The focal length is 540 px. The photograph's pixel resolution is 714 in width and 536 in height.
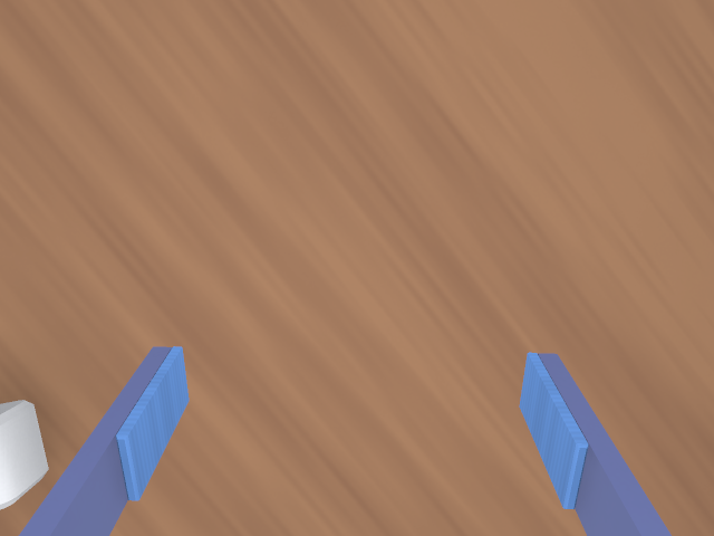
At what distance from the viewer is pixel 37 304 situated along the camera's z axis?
159 mm

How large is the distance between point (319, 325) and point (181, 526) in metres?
0.07

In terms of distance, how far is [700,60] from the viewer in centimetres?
16.5

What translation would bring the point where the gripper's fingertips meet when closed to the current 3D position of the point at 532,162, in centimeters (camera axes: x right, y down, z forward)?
(5.4, -5.7, 4.3)

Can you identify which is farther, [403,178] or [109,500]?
[403,178]

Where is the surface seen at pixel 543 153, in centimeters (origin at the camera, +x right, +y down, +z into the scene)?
(5.7, -3.5, 16.5)

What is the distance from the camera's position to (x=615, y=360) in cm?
17.0

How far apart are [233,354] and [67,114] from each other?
8.5 cm

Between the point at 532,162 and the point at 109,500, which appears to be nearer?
the point at 109,500

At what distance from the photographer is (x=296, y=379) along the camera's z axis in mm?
165

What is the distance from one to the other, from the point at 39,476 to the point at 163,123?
10.7cm

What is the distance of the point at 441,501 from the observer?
0.17 meters

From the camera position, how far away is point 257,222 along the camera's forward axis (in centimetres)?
16.1

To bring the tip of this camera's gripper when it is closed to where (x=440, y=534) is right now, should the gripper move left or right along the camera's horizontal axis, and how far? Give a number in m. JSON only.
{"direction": "right", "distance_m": 0.027}

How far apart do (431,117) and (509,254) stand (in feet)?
0.16

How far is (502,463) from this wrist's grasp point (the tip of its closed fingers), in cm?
7.7

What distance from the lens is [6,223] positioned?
157 millimetres

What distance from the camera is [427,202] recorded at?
164 mm

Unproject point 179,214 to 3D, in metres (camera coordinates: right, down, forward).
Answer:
(-0.053, -0.016, 0.160)

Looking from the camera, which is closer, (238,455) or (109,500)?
(109,500)

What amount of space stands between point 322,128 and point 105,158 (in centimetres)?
6.4

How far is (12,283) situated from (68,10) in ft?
0.26

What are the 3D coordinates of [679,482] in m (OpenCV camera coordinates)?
(0.104, 0.069, 0.174)

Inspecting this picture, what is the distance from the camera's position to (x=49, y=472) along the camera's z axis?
163 millimetres

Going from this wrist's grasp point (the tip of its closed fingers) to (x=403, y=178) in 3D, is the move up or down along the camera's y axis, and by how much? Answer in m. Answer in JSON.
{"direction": "up", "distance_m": 0.052}
